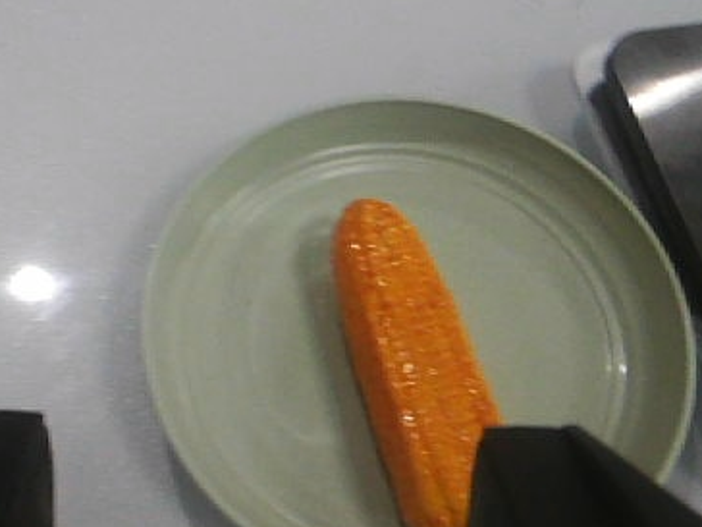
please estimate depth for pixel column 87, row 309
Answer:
Approximately 35.9cm.
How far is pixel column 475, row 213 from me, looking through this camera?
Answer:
Approximately 39.5cm.
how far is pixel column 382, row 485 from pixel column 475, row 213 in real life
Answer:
Approximately 12.2cm.
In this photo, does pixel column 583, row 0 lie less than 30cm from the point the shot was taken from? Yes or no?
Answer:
No.
